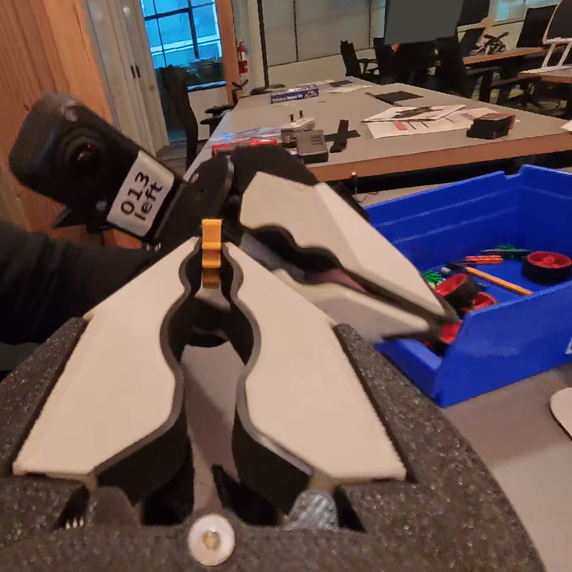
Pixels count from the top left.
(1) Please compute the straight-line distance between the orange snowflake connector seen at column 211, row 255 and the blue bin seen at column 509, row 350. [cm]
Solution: Around 28.5 centimetres.
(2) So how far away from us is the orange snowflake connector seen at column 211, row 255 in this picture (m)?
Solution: Roughly 0.130 metres from the viewpoint.
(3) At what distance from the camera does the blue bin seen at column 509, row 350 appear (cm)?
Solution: Looks like 33.7 centimetres.
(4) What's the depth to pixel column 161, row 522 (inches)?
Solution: Roughly 10.4 inches.
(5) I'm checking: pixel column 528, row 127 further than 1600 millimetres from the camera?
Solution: no
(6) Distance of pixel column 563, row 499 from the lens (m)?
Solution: I'd estimate 0.288 metres.
